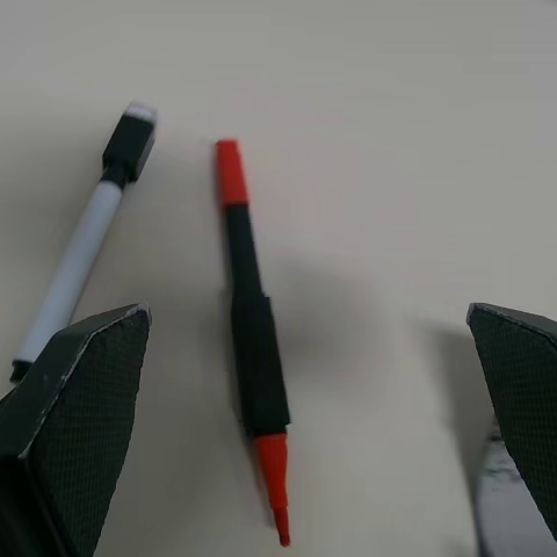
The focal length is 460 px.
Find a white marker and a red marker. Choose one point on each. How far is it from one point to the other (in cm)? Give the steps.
White marker: pixel (128, 150), depth ≈ 16.4 cm
Red marker: pixel (265, 411), depth ≈ 13.0 cm
Difference in the image plane ≈ 9.7 cm
Depth difference = 16.4 - 13.0 = 3.4 cm
Total distance = sqrt(difference in the image plane^2 + depth difference^2) = sqrt(9.7^2 + 3.4^2) = 10.3 cm
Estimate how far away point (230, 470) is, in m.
0.130
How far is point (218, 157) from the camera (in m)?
0.177
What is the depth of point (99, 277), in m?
0.152
